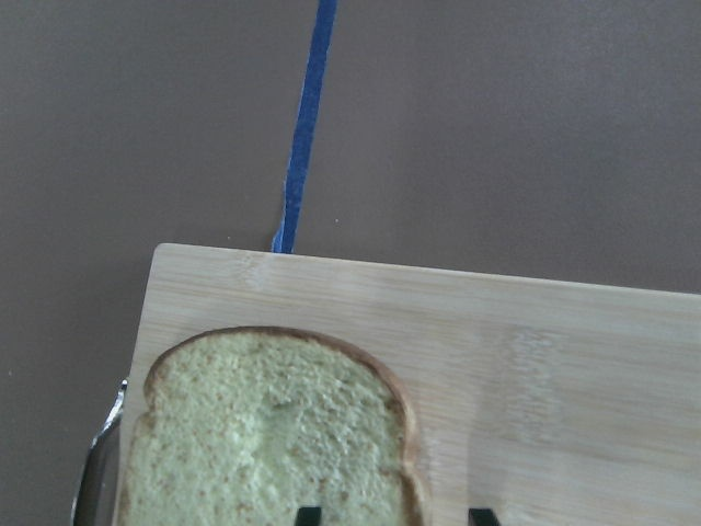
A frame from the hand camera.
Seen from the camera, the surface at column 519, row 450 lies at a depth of 17.0 centimeters.
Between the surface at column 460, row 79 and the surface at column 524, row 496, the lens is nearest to the surface at column 524, row 496.
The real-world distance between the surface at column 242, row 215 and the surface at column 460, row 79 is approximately 11.4 centimeters.
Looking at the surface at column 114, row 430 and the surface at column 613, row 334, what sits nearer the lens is the surface at column 613, row 334.
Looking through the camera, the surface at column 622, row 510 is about 15.9 centimeters away.
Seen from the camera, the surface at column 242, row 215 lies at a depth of 23.7 centimeters.
